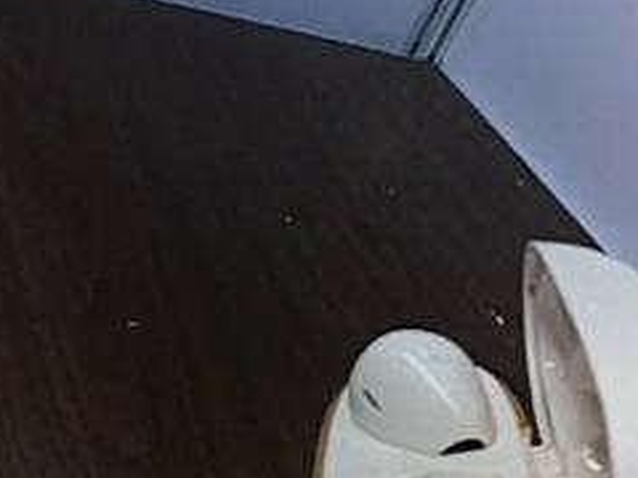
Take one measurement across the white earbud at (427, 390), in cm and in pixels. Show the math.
Physical size ≈ 1.4 cm
Endpoints: (349, 405), (480, 381)
Apparent size = √((480 − 349)² + (405 − 381)²) = 133 px
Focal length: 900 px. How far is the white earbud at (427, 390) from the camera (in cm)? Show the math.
Distance = focal length × physical size / apparent size = 900 × 1.4 / 133 = 9.5 cm
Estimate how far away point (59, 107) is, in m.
0.506
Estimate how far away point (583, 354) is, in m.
0.089
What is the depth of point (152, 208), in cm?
47.1
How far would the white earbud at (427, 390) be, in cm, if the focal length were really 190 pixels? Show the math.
Distance = focal length × physical size / apparent size = 190 × 1.4 / 133 = 2.0 cm
